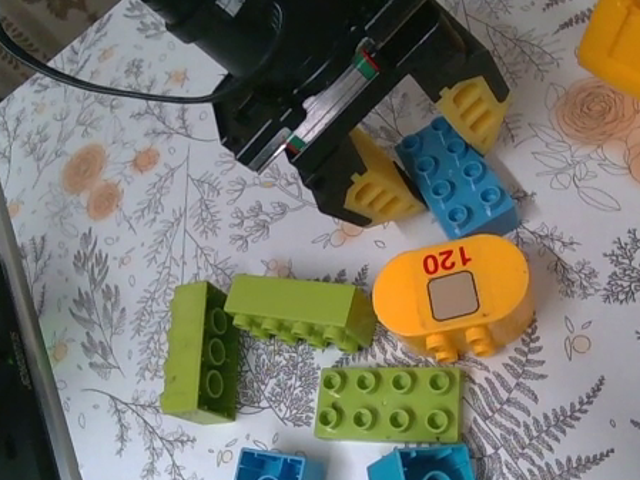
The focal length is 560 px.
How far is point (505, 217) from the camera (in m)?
0.243
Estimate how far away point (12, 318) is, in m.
0.355
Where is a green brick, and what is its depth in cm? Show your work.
Location: (375, 405)
Opposite edges: (318, 405), (459, 405)
Size in the image = 459 - 318 = 141 px
Physical size ~ 6.2 cm
Depth = focal length * physical size / size in the image = 560 * 6.2 / 141 = 24.6 cm
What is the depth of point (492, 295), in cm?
21.4
